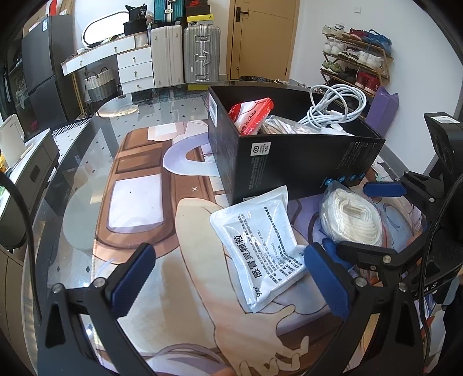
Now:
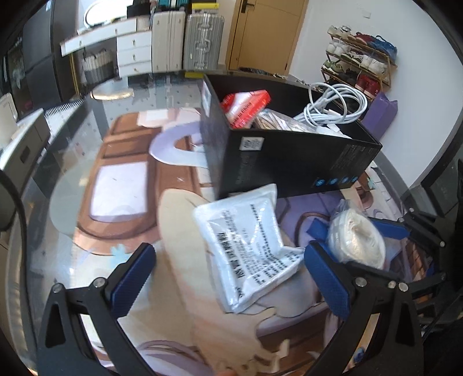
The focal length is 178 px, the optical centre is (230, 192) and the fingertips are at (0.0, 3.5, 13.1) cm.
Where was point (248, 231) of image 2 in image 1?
[262, 233]
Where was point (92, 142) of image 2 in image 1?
[101, 159]
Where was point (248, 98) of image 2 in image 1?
[253, 106]
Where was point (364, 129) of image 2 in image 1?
[366, 125]
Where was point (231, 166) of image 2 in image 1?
[242, 172]
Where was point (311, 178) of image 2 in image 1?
[319, 178]
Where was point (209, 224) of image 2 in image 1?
[225, 228]
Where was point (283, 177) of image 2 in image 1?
[292, 178]
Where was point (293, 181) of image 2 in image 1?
[303, 182]
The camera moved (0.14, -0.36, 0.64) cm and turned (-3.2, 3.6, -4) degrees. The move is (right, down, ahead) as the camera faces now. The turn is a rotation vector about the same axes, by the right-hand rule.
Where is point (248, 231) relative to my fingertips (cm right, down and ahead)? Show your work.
Same point in image 1: (262, 233)
Lens distortion: small
Without the rotation = (262, 233) rotated by (3.2, -3.6, 4) degrees = (248, 224)
Shift in y = 224 - 231 = -7 px, too small to triangulate
Estimated depth ≈ 12.5 cm
Right of the camera = (x - centre x) · depth / focal length = (248 - 230) · 12.5 / 178 = 1.3 cm
Down from the camera = (y - centre y) · depth / focal length = (231 - 192) · 12.5 / 178 = 2.7 cm
From the fingertips = (right, down, depth) - fingertips = (1.3, 2.7, 12.5) - (0.0, 3.5, 13.1) = (1.3, -0.8, -0.6) cm
If I closed now, would that point be between the fingertips? yes
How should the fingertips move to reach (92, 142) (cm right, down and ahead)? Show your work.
Same point in image 1: (101, 159)
Lens distortion: too large to triangulate
Estimated depth ≈ 17.5 cm
Right of the camera ≈ -18.1 cm
Down from the camera ≈ -6.6 cm
From the fingertips = (right, down, depth) - fingertips = (-18.1, -6.6, 17.5) - (0.0, 3.5, 13.1) = (-18.1, -10.1, 4.4) cm
If I closed now, would that point be between the fingertips? no
